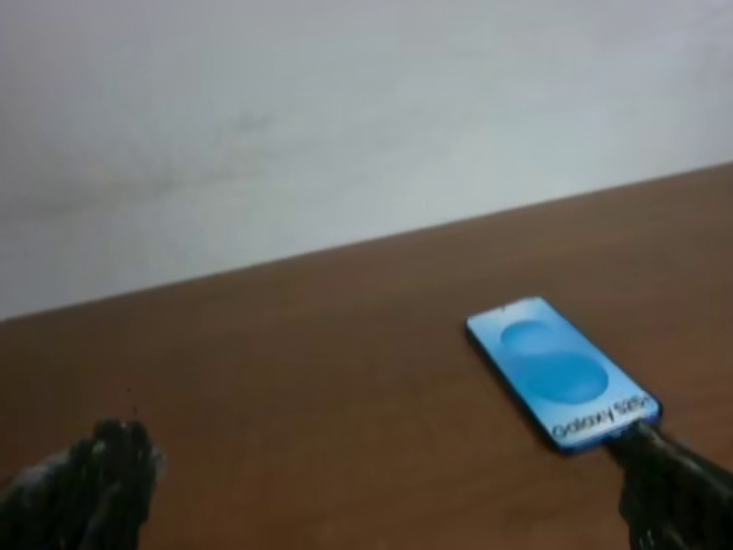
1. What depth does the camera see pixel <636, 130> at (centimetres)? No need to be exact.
60 cm
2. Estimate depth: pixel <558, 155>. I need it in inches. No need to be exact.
24 in
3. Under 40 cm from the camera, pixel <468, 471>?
Yes
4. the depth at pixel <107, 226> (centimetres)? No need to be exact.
61 cm
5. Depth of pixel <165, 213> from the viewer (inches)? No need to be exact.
24 in
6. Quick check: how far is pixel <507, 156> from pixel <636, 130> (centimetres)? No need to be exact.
17 cm
